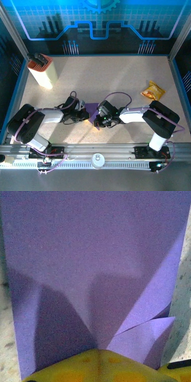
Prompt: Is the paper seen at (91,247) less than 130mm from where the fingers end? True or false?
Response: True.

